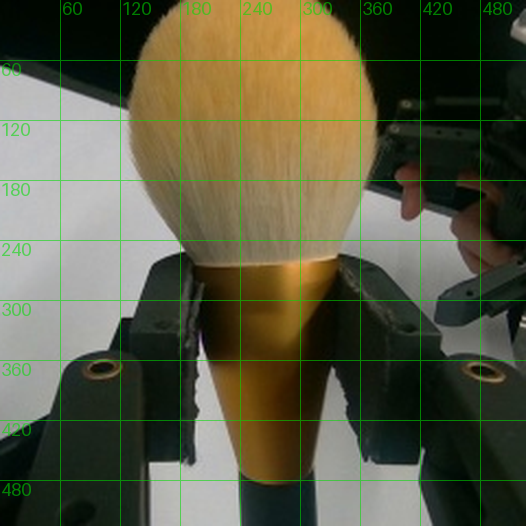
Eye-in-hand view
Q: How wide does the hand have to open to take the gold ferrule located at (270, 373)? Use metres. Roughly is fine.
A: I'd estimate 0.02m.
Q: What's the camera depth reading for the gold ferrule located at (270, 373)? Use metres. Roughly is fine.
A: Roughly 0.08m from the viewpoint.
